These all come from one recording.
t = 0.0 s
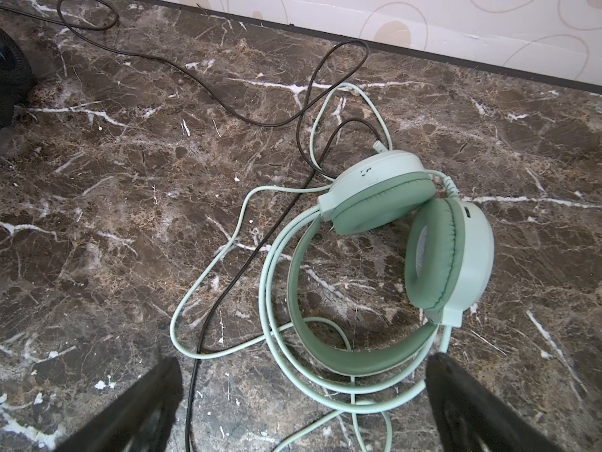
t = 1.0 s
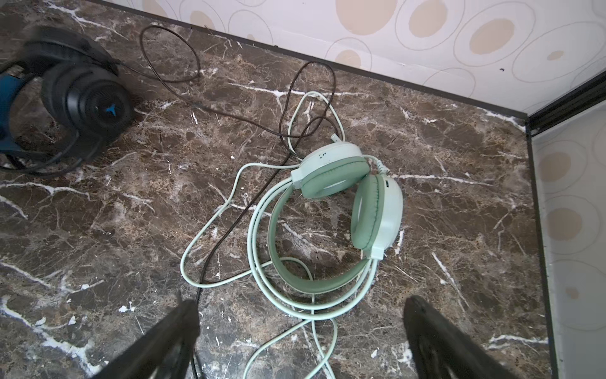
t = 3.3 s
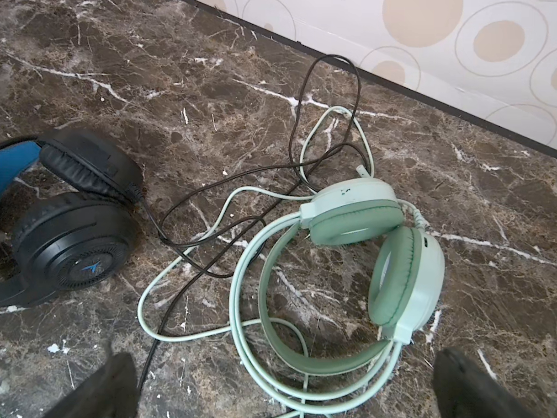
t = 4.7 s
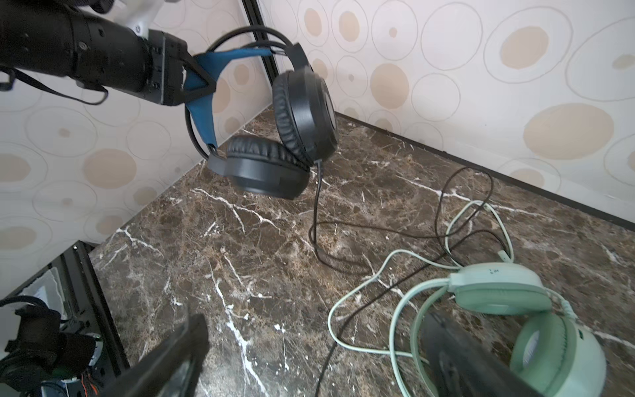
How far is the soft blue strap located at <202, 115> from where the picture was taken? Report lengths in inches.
It's about 11.8 inches away.
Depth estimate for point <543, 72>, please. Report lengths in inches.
That's 13.8 inches.
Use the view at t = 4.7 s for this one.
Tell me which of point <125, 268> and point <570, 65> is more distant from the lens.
Farther: point <125, 268>
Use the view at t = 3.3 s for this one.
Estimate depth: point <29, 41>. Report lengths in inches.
The depth is 18.2 inches.
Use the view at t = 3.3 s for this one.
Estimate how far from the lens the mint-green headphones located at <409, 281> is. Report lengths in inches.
About 10.9 inches from the camera.
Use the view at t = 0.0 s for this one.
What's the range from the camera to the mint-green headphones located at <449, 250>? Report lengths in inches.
Roughly 7.7 inches from the viewpoint.
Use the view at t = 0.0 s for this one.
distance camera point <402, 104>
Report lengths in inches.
Roughly 13.6 inches.
